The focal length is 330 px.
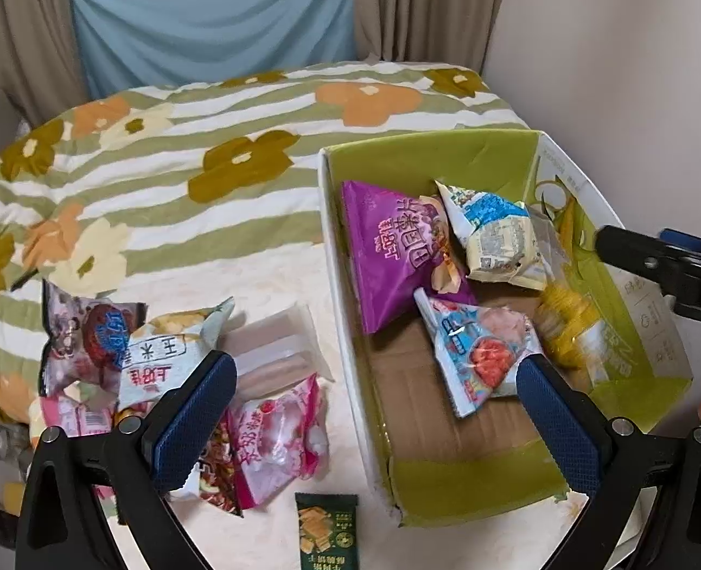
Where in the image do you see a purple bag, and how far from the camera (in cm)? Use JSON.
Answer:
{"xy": [395, 254], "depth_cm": 28.3}

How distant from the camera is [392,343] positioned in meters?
0.326

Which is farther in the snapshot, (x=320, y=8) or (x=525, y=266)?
(x=320, y=8)

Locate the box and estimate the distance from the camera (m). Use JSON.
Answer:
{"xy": [644, 362], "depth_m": 0.205}

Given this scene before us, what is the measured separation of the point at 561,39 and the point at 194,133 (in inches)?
47.64

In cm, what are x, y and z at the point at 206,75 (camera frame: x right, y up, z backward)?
(-62.6, 85.7, -110.9)

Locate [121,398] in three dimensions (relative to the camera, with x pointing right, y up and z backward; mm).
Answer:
(-218, -110, -250)

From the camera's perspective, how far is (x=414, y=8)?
3.244 feet

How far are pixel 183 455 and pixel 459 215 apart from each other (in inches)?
12.51

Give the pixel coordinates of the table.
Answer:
(281,552)

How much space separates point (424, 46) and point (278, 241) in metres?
1.165

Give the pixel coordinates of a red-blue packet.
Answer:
(479, 349)

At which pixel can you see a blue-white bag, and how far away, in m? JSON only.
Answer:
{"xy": [503, 238], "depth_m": 0.298}

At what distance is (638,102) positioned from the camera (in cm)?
54.3

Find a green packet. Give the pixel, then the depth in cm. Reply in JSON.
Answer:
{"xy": [330, 542], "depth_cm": 22.7}

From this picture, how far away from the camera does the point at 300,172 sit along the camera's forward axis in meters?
0.725

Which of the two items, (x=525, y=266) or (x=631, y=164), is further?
(x=631, y=164)

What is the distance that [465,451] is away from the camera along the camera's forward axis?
266mm

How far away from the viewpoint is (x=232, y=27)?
3.187ft

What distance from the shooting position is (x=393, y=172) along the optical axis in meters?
0.331

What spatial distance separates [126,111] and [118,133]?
5.29 inches

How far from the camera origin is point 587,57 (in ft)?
2.124

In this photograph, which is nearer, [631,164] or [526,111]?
[631,164]
